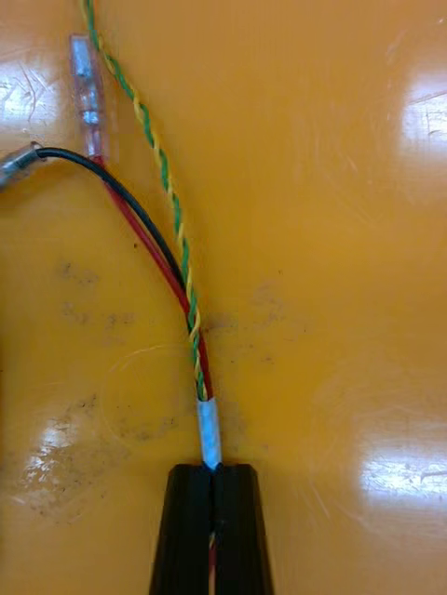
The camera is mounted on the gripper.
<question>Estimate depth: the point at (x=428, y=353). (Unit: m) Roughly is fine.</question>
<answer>The depth of the point at (x=428, y=353) is 0.09 m.</answer>
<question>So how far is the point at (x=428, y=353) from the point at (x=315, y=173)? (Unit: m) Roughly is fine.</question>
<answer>Between the point at (x=428, y=353) and the point at (x=315, y=173), the distance is 0.05 m.</answer>
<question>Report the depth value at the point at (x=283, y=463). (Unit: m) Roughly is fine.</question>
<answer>From where the picture was taken, the point at (x=283, y=463) is about 0.10 m away.</answer>
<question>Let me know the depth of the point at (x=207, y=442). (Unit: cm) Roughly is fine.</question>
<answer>From the lens, the point at (x=207, y=442) is about 9 cm away.</answer>
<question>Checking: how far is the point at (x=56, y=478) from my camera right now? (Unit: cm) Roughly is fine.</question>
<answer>The camera sees the point at (x=56, y=478) at a depth of 10 cm.</answer>
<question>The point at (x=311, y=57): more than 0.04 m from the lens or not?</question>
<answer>yes</answer>
